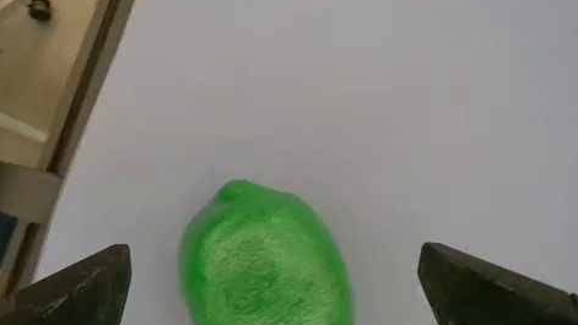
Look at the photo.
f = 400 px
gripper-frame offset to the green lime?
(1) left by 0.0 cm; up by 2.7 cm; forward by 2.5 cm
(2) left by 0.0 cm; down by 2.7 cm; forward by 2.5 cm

2

